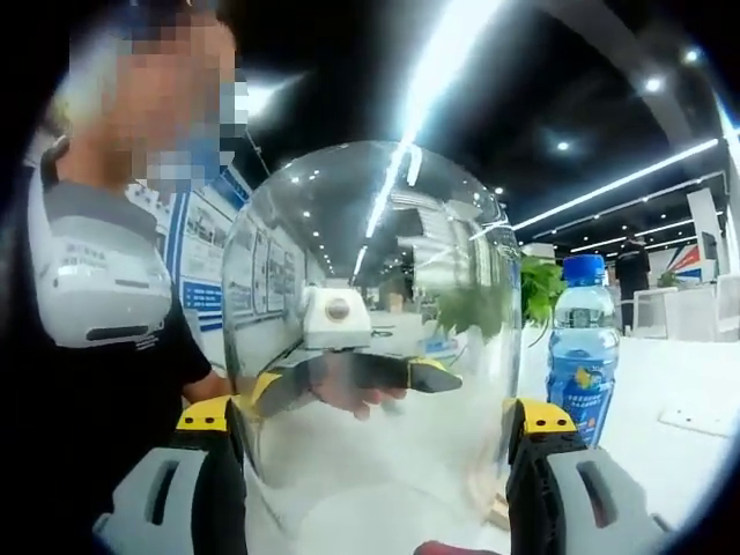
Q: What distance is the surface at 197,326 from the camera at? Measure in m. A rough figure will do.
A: about 1.3 m
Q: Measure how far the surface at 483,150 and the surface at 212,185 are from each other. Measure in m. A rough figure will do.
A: about 3.1 m
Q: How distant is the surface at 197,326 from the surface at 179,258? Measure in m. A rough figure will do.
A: about 0.6 m
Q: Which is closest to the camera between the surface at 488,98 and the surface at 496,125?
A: the surface at 488,98
